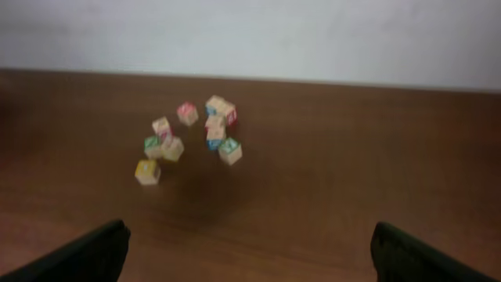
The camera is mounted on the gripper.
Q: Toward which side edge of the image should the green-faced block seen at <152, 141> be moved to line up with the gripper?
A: right
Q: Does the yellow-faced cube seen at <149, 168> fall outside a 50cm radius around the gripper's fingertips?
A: No.
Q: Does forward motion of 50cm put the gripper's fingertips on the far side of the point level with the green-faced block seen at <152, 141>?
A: Yes.
